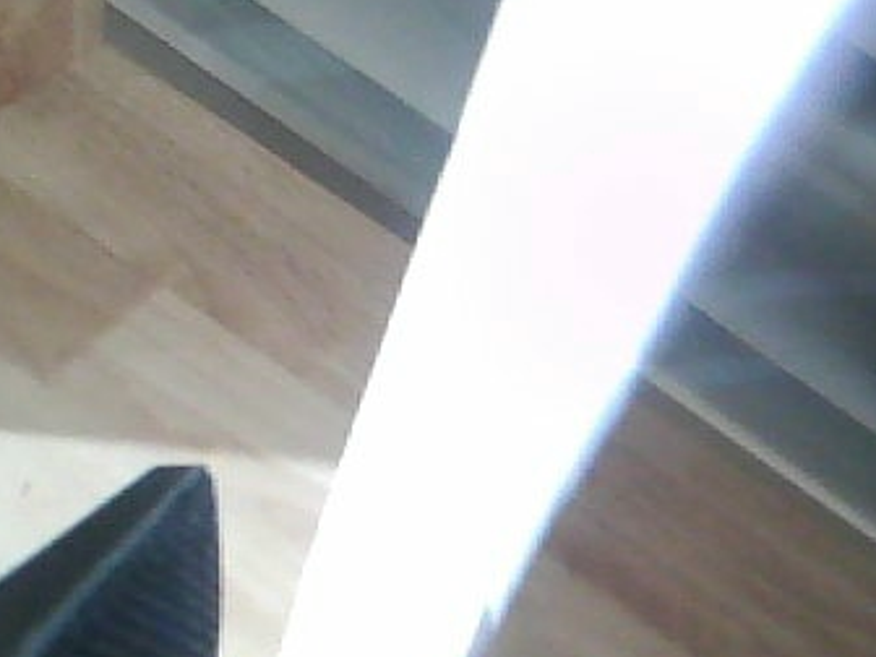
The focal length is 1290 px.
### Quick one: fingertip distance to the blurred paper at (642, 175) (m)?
My estimate: 0.039 metres.

